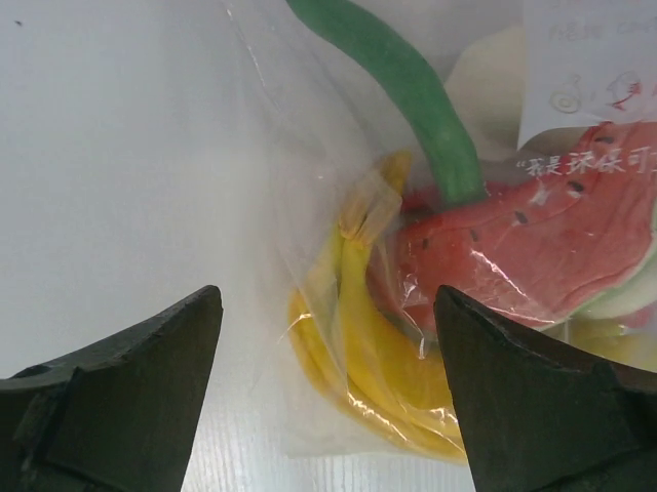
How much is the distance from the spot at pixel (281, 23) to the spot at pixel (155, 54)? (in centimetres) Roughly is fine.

6 cm

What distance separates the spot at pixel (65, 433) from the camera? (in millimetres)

61 mm

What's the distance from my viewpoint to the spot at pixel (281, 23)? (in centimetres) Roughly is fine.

19 cm

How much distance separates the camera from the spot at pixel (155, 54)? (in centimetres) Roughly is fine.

18 cm

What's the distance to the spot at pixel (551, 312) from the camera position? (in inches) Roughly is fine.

6 in

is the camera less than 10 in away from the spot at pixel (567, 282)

Yes

